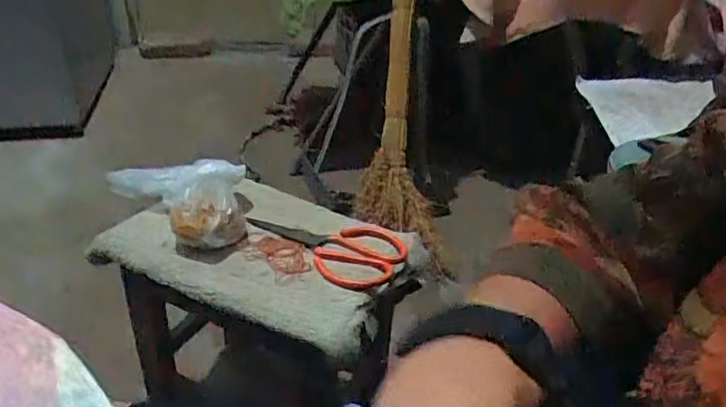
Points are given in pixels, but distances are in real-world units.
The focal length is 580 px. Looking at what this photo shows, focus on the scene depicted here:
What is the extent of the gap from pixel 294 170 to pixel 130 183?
2.055 ft

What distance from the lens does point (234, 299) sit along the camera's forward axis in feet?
1.975

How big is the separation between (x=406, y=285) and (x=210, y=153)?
1214 millimetres

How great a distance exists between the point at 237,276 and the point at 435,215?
635mm

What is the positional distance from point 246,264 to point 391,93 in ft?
1.405

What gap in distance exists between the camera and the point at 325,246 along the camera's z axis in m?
0.663

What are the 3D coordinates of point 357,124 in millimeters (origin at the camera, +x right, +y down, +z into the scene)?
(-10, -155, 1147)

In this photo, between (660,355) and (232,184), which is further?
(232,184)

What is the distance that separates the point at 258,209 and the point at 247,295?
139 mm

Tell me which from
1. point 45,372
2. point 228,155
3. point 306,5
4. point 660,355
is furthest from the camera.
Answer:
point 228,155

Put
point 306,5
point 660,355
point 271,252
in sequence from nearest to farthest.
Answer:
1. point 660,355
2. point 271,252
3. point 306,5

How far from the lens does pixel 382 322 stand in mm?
599

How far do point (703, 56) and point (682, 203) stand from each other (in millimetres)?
1095

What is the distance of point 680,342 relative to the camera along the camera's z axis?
23.5 cm

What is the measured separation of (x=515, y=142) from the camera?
1.309 metres

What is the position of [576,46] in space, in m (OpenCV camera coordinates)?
(0.392, -0.288, 1.070)

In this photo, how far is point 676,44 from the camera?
1.134m

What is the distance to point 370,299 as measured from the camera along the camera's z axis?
0.612 metres

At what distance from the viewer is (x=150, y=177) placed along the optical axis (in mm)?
713

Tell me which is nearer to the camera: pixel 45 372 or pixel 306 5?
pixel 45 372

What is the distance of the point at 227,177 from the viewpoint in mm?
704

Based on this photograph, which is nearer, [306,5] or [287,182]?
[306,5]

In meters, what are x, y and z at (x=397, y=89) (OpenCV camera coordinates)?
(0.055, -0.183, 0.935)
